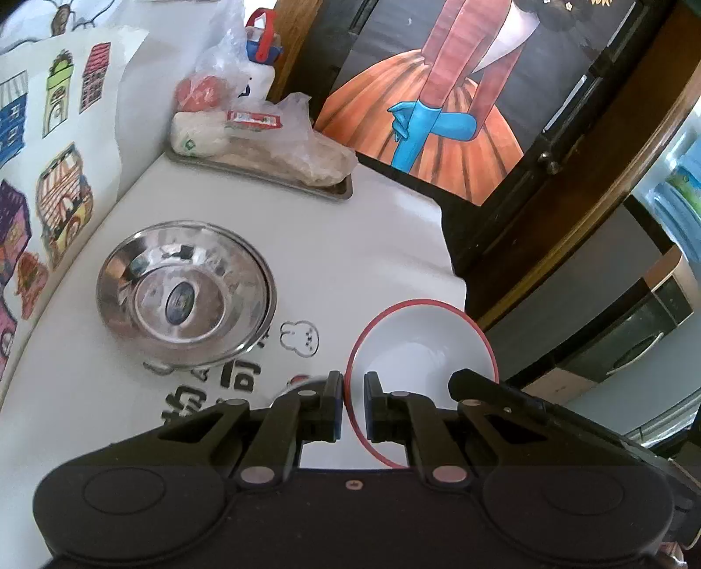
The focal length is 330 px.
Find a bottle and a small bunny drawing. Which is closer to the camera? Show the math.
Bottle: pixel (259, 69), depth ≈ 40.5 cm
Small bunny drawing: pixel (299, 338), depth ≈ 32.1 cm
Compare the depths: 32.1 < 40.5
Closer: small bunny drawing
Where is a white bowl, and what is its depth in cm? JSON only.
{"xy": [423, 345], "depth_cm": 17.8}
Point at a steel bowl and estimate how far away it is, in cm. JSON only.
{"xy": [185, 293], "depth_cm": 28.2}
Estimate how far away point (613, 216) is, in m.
0.690
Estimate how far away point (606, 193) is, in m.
0.679
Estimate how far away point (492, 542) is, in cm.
3.9
